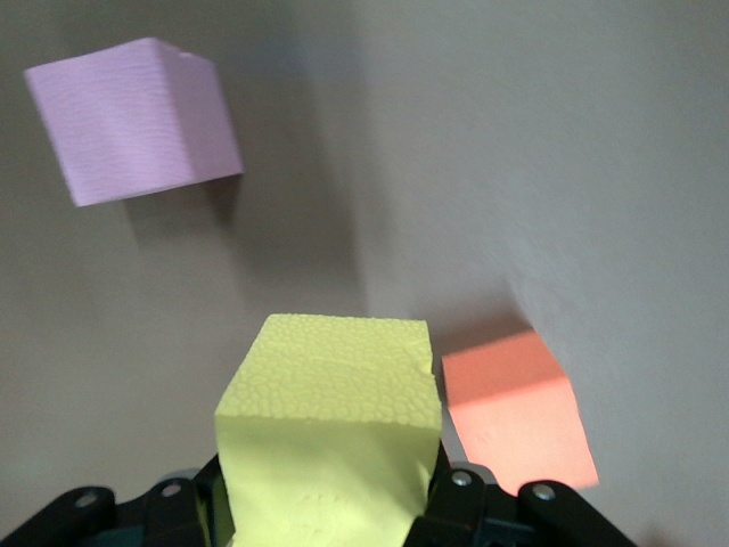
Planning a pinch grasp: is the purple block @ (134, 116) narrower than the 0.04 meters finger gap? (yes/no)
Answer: No
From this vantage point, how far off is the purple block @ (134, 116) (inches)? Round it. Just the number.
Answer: 7
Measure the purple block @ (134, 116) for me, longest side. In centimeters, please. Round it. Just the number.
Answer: 8
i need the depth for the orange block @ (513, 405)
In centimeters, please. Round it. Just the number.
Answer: 21
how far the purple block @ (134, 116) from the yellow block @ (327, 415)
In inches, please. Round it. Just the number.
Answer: 6
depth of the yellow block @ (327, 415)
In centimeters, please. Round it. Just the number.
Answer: 11
